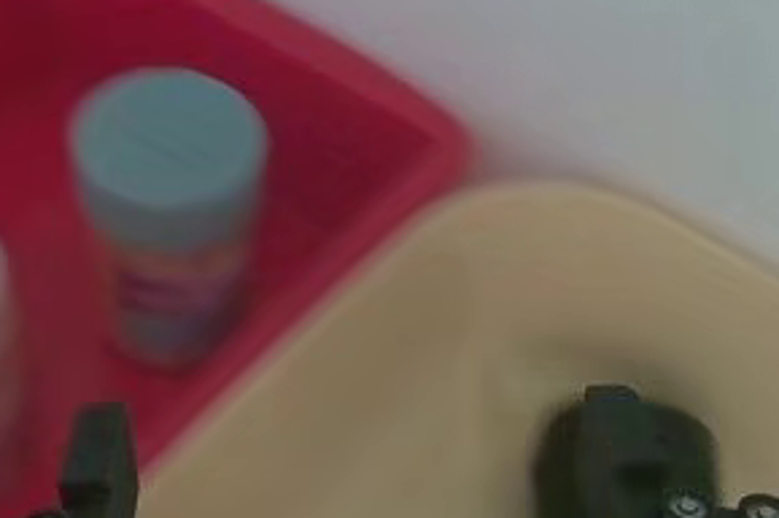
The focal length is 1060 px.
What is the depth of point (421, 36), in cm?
31.3
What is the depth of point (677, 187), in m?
0.285
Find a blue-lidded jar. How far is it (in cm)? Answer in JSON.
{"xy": [168, 147], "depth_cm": 27.0}
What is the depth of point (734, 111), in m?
0.264
